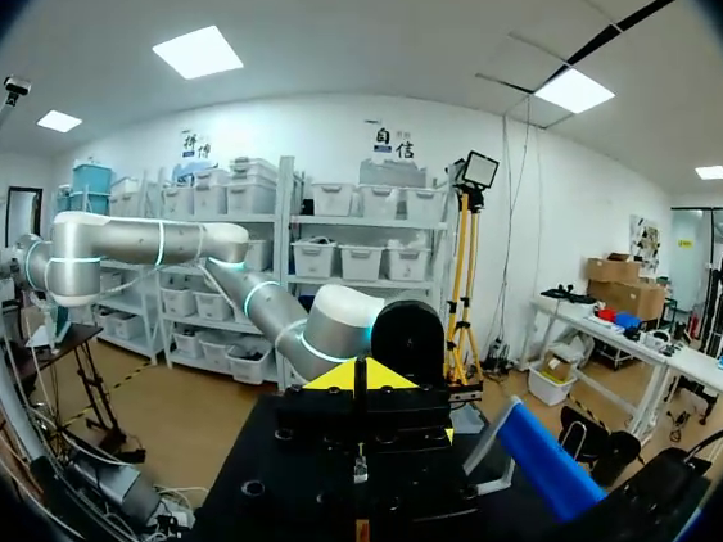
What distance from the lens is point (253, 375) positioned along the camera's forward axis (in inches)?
71.41

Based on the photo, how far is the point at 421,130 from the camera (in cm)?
224.5

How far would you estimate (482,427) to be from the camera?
0.592m

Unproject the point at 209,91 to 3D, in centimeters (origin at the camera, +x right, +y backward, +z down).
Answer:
(-147.8, -189.6, -172.3)

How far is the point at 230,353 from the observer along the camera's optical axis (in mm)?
1861

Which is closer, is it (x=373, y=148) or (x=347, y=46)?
(x=347, y=46)

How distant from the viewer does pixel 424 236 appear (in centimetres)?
170.7

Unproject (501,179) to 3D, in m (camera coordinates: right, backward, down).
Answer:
(1.387, -2.320, -0.901)

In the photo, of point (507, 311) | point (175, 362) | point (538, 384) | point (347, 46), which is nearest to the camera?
point (347, 46)

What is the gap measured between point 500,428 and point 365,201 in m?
1.670

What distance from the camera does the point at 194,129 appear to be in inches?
85.11

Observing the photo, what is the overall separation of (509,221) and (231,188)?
2497 millimetres

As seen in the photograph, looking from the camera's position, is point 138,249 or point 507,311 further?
point 507,311

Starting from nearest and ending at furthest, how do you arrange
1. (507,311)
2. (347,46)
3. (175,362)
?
(347,46) < (175,362) < (507,311)

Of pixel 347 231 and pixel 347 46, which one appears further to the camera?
pixel 347 231

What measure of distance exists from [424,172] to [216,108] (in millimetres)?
2228

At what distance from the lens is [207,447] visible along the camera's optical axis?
1180 mm

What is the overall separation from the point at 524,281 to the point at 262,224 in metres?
2.612

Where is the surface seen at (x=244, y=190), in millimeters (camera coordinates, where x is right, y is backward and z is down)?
(-843, -1766, -573)

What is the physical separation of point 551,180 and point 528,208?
517mm

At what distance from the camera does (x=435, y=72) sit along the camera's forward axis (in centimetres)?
170.4

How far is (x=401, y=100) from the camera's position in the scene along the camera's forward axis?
220.0 centimetres

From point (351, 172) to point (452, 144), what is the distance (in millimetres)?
1011
